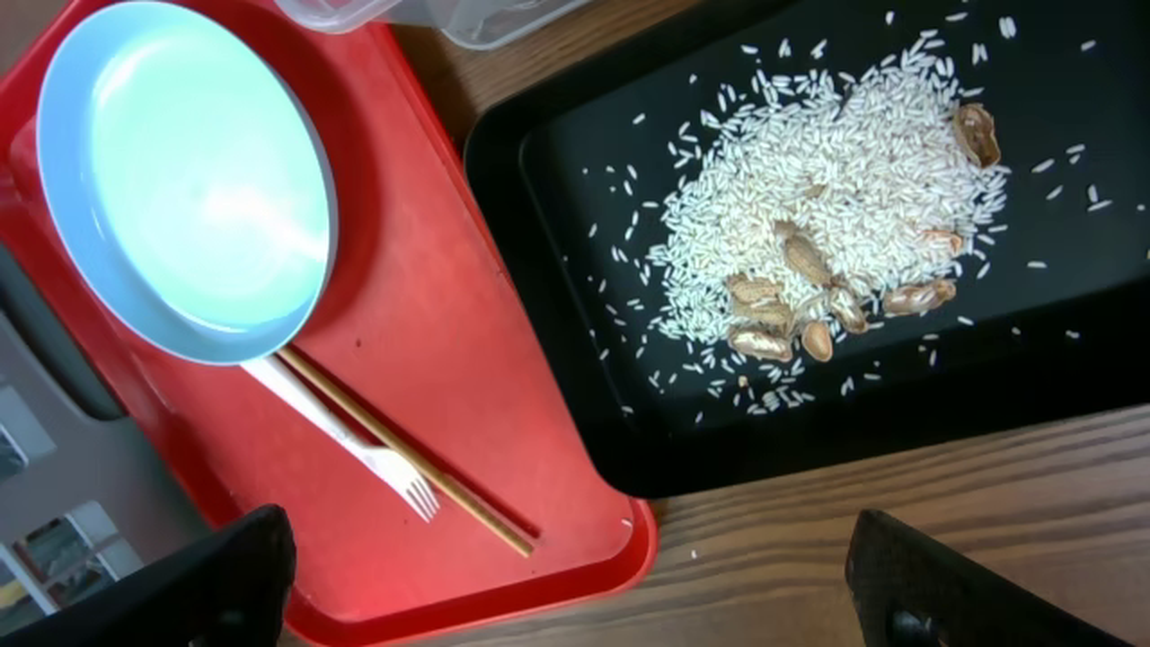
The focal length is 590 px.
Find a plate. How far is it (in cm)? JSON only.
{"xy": [189, 173], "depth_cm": 31.7}
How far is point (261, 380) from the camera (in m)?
0.355
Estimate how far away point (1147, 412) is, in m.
0.239
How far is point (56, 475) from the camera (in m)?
0.355
